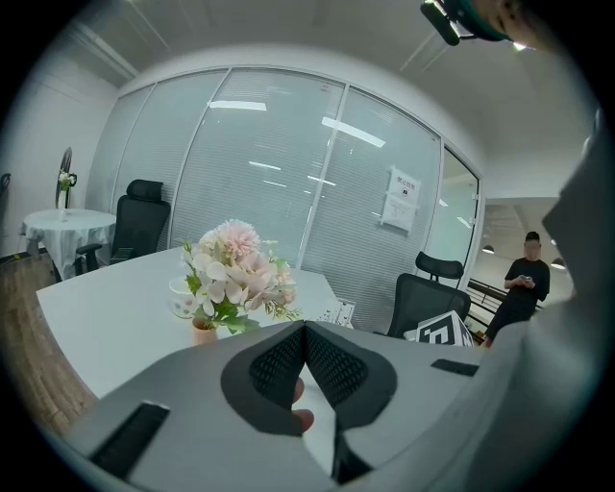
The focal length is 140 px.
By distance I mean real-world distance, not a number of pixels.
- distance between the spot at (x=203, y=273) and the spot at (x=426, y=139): 186.8 cm
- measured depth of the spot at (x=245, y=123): 86.6 cm
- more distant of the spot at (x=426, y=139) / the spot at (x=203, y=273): the spot at (x=426, y=139)
